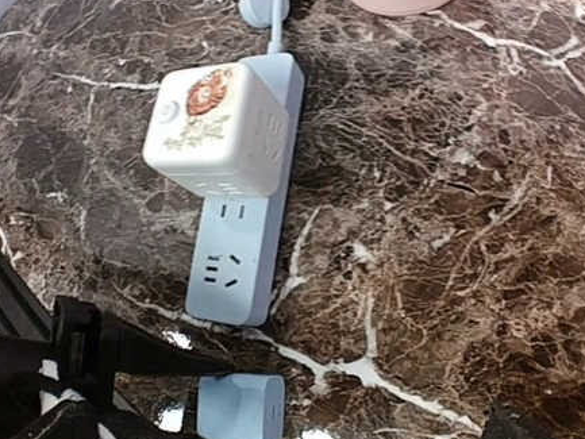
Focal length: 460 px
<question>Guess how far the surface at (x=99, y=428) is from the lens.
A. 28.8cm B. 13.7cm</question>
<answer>B</answer>
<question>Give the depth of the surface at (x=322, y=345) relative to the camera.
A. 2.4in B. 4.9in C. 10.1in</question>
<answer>C</answer>
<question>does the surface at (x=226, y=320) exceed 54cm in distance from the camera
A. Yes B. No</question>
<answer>B</answer>
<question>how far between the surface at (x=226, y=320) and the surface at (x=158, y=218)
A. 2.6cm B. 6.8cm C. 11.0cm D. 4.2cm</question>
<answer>C</answer>
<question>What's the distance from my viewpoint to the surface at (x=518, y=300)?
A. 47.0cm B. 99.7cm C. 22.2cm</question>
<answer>C</answer>
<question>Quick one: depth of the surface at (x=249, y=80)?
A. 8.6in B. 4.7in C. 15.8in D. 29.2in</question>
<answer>A</answer>
